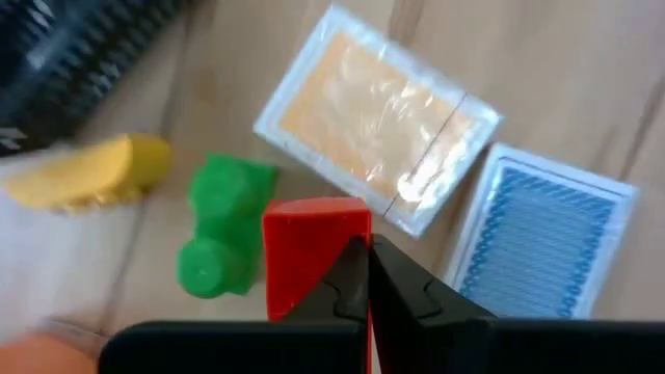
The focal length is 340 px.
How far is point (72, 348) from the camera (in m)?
0.175
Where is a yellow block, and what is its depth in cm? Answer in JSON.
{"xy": [95, 175], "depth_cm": 14.6}
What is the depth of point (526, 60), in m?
0.163
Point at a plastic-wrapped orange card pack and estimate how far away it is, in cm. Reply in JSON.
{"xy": [374, 119], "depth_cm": 15.1}
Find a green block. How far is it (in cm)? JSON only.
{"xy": [221, 237], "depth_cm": 14.2}
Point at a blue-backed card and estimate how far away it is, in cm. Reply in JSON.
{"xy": [544, 244], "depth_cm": 14.9}
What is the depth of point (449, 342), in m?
0.045
